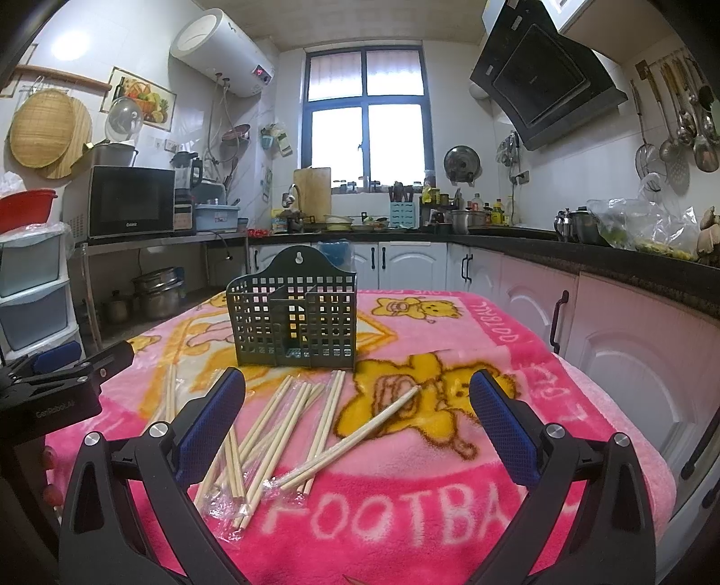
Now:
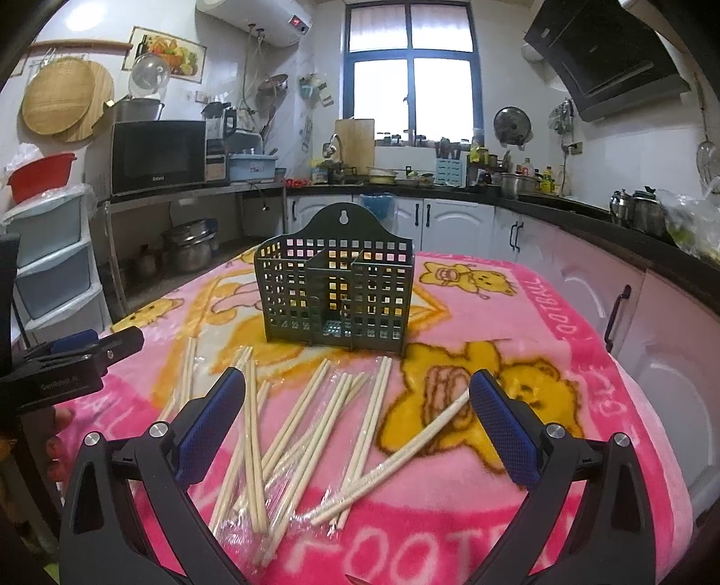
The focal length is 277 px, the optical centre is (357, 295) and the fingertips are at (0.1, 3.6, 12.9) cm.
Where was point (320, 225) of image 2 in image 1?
[279, 265]
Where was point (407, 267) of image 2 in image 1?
[351, 294]
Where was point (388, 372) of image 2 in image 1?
[341, 381]
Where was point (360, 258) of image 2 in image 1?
[313, 290]
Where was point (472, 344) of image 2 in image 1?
[415, 356]
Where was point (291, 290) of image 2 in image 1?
[257, 319]
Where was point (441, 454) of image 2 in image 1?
[388, 436]
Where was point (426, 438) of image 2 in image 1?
[375, 424]
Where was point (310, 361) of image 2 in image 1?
[275, 378]
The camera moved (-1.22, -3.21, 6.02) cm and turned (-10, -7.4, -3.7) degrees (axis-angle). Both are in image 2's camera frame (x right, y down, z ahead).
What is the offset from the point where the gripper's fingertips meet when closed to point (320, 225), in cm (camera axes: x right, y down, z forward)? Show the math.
In image 1: (279, 265)
Lens distortion: too large to triangulate
Depth by eye ≈ 34.2 cm
Right of the camera ≈ -4.6 cm
Down from the camera ≈ -8.9 cm
From the fingertips = (right, down, depth) - fingertips = (-4.6, -8.9, 34.2) - (0.1, 3.6, 12.9) = (-4.7, -12.5, 21.3) cm
Would closing now pinch that exact spot? no
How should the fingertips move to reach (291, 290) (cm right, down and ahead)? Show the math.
In image 1: (257, 319)
Lens distortion: too large to triangulate
Depth by eye ≈ 31.0 cm
Right of the camera = (x - centre x) × depth / focal length = (291 - 357) × 31.0 / 277 = -7.4 cm
Down from the camera = (y - centre y) × depth / focal length = (290 - 295) × 31.0 / 277 = -0.6 cm
From the fingertips = (right, down, depth) - fingertips = (-7.4, -0.6, 31.0) - (0.1, 3.6, 12.9) = (-7.5, -4.2, 18.1) cm
Would closing now pinch that exact spot? no
